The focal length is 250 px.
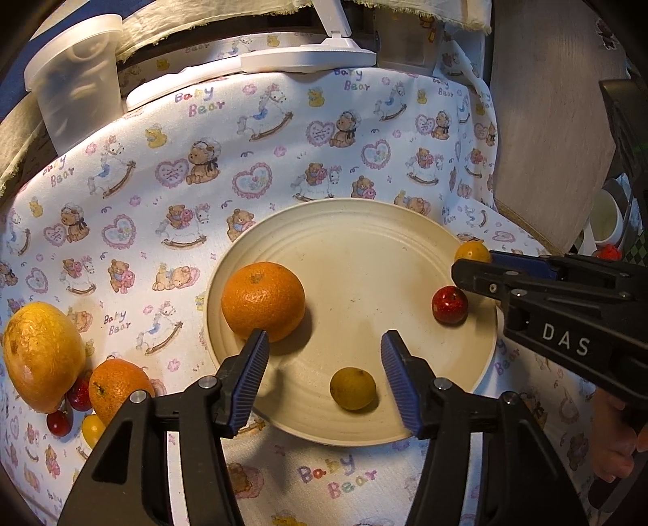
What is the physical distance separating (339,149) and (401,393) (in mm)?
211

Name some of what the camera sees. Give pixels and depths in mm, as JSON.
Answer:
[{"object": "red fruit", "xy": [450, 304], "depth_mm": 144}, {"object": "small greenish fruit", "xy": [352, 387], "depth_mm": 108}, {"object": "plate", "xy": [405, 227], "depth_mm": 209}, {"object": "orange", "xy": [263, 300], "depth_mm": 129}]

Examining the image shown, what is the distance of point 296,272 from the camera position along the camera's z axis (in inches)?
7.45

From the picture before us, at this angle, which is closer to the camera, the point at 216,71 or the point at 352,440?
the point at 352,440

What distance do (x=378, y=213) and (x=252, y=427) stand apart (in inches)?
7.63

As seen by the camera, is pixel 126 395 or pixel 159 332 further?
pixel 159 332

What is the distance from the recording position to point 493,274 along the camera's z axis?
4.32 inches

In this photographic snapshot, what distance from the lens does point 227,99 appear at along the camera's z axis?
0.142 m

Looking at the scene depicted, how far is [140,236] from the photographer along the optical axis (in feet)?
0.574

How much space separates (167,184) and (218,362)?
144 mm

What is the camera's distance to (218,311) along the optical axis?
0.148 meters

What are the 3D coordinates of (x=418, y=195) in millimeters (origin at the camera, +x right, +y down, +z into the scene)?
(111, -87, 263)

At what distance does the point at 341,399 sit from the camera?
111mm

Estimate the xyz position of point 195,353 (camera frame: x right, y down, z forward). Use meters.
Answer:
(-0.087, 0.057, 0.149)

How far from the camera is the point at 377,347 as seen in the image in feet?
0.482

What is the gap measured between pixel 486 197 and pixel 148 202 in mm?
412

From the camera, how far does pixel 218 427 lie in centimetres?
6.0

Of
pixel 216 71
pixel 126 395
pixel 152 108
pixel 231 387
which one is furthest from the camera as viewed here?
pixel 216 71
